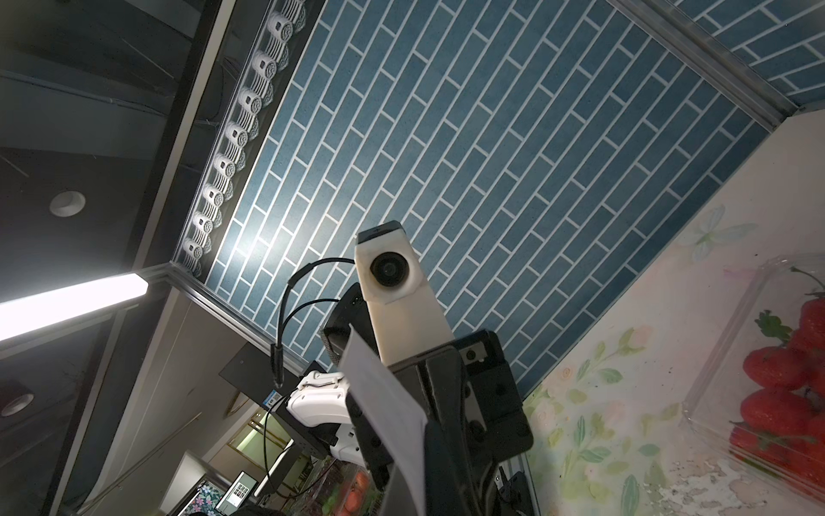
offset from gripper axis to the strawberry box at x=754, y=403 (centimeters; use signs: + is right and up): (30.1, -12.9)
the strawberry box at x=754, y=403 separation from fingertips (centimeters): 34.9
